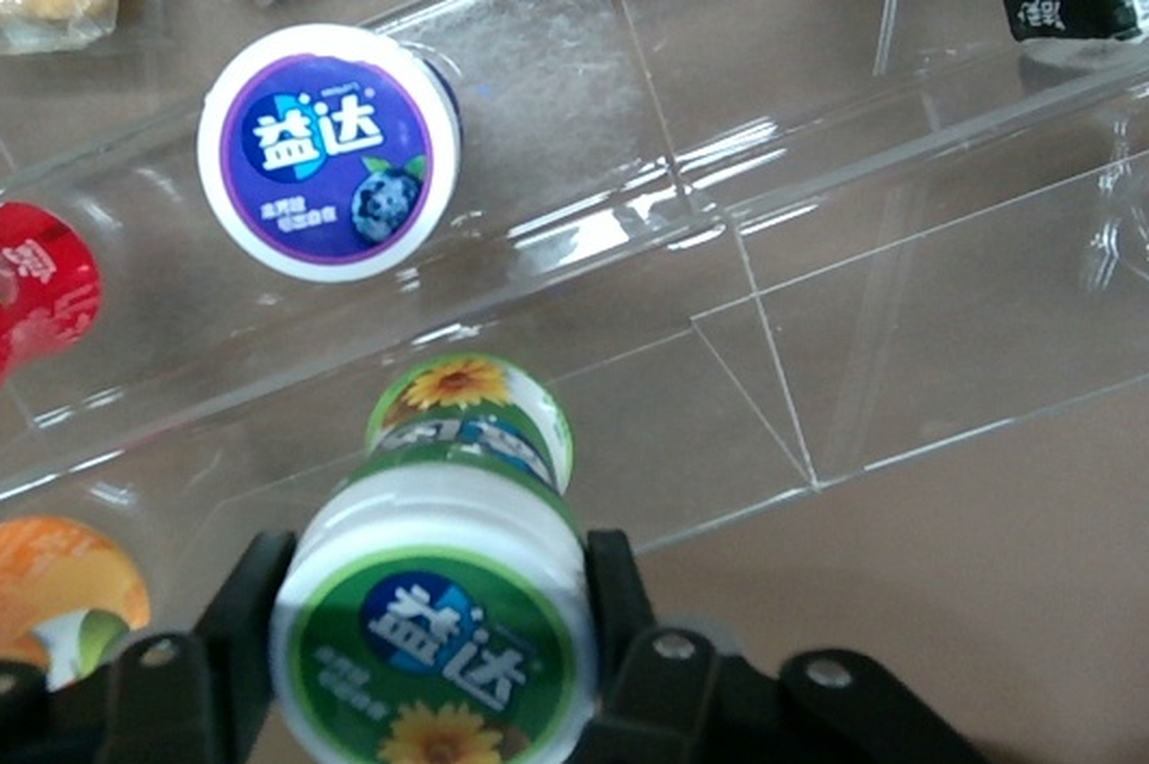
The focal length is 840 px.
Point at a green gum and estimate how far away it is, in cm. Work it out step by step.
Pixel: (430, 629)
Edge pixels: (275, 601), (584, 563)
Apparent size = sqrt((584 - 275)^2 + (601 - 563)^2) = 311 px
Real size: about 4.7 cm
Depth = focal length * real size / apparent size = 840 * 4.7 / 311 = 12.7 cm
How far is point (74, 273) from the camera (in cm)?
25.1
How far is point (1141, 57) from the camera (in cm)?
20.0
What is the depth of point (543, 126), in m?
0.339
